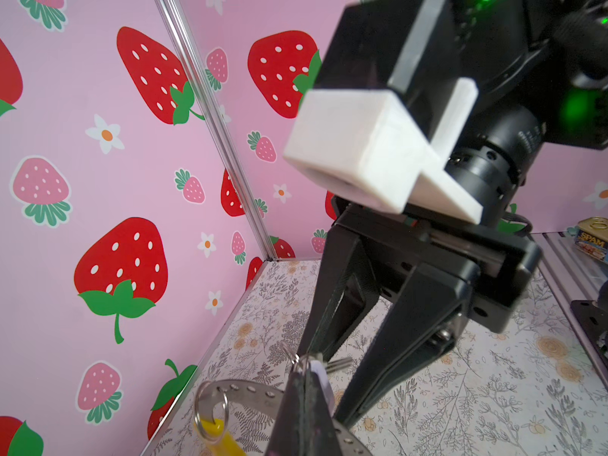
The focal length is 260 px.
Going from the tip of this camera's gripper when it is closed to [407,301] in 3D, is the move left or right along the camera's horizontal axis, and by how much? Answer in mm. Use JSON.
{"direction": "right", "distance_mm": 46}

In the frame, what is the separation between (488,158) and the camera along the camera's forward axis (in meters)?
0.14

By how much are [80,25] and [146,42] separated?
129 mm

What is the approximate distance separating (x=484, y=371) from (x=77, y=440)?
2.222 ft

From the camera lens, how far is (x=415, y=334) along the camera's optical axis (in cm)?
10.6

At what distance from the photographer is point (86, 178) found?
455 mm

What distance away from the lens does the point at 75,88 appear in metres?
0.45

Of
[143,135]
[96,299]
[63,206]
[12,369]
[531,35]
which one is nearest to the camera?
[531,35]

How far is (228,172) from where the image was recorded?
0.79m

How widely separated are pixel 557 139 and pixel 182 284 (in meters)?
0.66

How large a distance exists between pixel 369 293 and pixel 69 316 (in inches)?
19.82

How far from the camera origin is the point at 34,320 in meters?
0.37

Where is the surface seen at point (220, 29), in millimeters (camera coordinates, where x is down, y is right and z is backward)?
(-434, -196, -619)

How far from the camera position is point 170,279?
580 mm

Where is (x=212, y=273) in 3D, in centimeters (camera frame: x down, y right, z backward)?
(11.7, -25.0, -69.1)

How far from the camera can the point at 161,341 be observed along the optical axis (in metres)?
0.54

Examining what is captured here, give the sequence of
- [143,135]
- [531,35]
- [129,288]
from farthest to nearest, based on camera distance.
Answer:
[143,135] > [129,288] > [531,35]

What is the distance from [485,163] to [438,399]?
40.7 cm

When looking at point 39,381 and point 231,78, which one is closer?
point 39,381

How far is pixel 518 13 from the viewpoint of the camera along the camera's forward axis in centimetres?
11.6

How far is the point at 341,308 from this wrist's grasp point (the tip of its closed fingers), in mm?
67

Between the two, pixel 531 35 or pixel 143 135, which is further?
pixel 143 135

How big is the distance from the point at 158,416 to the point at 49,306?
300 millimetres

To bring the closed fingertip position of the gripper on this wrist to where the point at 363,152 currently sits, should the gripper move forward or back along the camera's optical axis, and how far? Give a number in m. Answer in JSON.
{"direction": "back", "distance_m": 0.030}

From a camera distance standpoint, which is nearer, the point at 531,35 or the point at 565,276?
the point at 531,35

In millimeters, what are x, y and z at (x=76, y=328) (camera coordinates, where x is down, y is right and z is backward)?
(156, -380, -418)

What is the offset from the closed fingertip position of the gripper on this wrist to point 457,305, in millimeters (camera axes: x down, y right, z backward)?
(-25, 64, -12)
